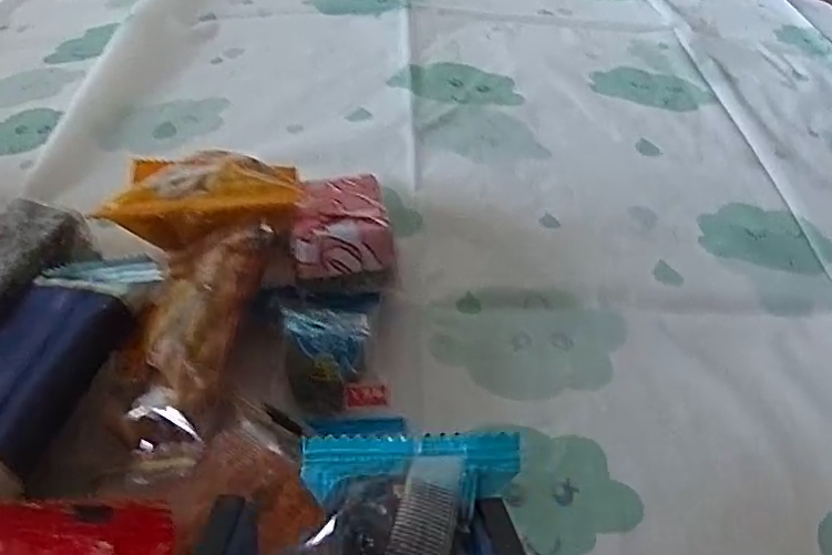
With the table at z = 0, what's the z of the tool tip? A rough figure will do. The drop is 5cm.
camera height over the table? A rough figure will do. The camera is at 17cm.
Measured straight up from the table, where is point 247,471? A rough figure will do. Its height is 3cm.
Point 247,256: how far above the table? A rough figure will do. It's 3cm up.
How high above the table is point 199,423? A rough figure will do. It's 3cm up.
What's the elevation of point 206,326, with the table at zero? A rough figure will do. It's 3cm up.
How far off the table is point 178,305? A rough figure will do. It's 3cm up.
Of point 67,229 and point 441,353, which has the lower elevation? It's point 441,353.
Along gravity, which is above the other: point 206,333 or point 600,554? Point 206,333 is higher.
